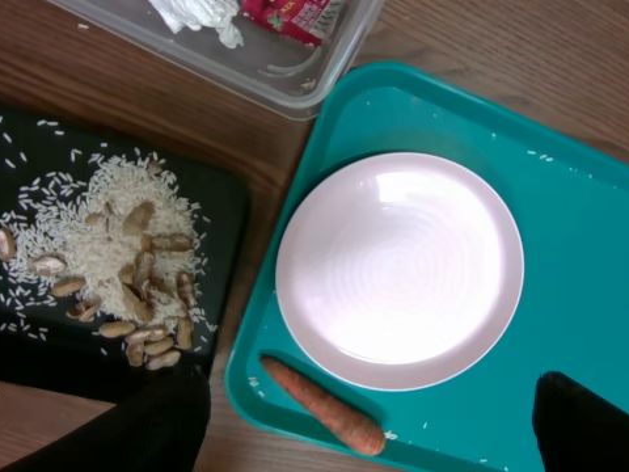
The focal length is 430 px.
(1) In this picture, how far from the camera is the carrot?
Solution: 34.2 cm
(2) What would you say the width of the pinkish-white plate is?
Solution: 18.7 cm
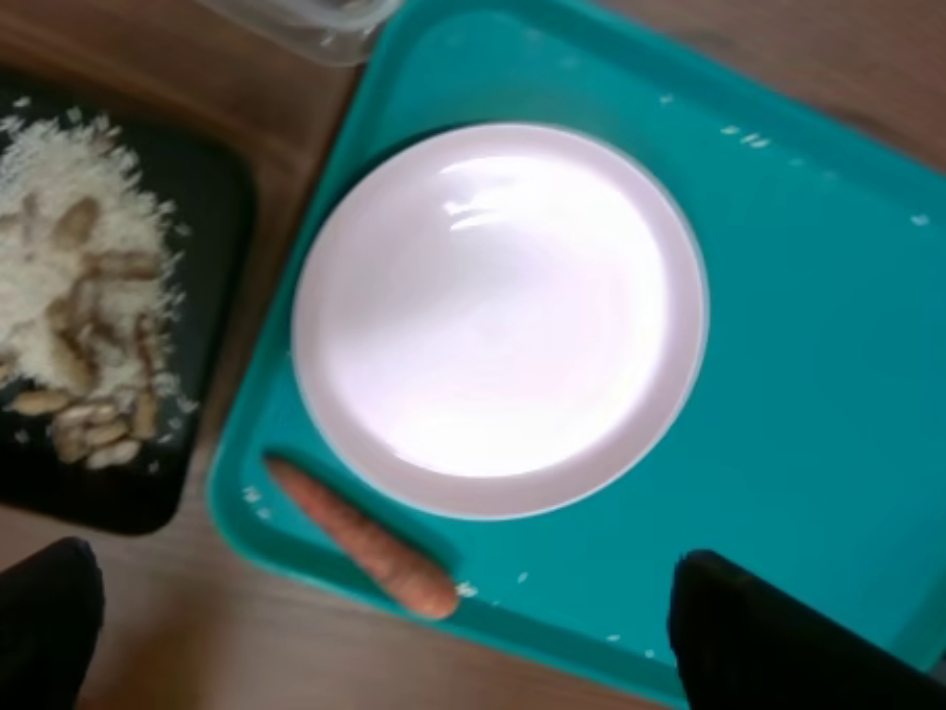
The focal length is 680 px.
(3) In this picture, how far from the camera is the white bowl?
Solution: 32.0 cm
(4) What would you say the width of the white bowl is?
Solution: 18.9 cm
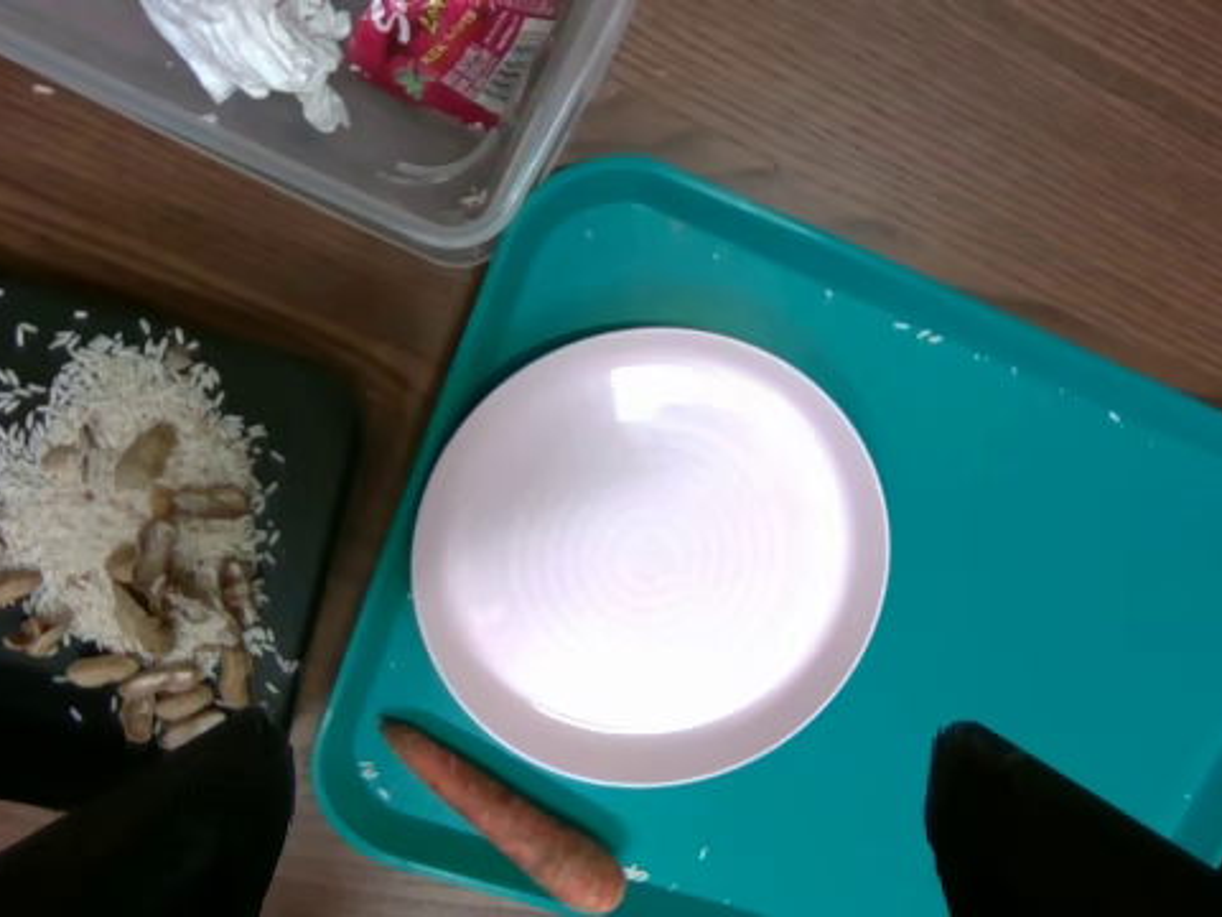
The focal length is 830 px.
(5) In this picture, how far from the camera is the carrot?
Solution: 34.1 cm
